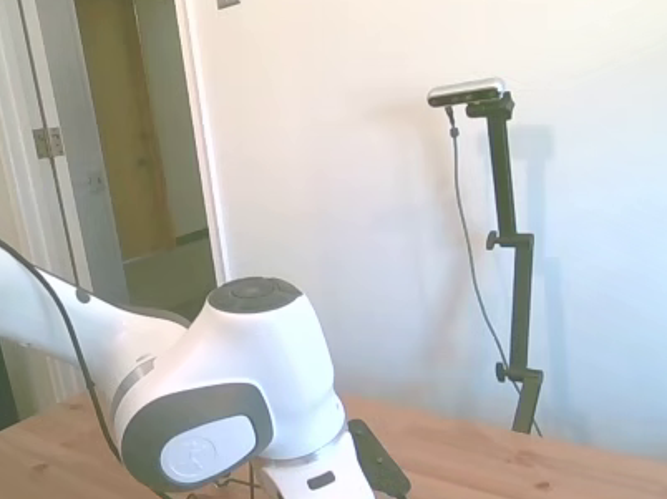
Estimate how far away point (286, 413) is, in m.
0.488
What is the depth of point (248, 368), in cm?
46.9
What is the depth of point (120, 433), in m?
0.465
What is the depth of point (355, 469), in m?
0.499
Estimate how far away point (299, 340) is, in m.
0.475
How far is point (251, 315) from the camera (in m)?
0.462
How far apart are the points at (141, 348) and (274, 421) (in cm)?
12.2
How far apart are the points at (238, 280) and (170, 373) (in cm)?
9.2
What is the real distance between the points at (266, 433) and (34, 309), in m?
0.205
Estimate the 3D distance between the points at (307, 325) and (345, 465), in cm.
11.6
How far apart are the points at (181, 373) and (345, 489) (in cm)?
15.3
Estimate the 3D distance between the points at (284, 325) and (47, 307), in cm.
19.2
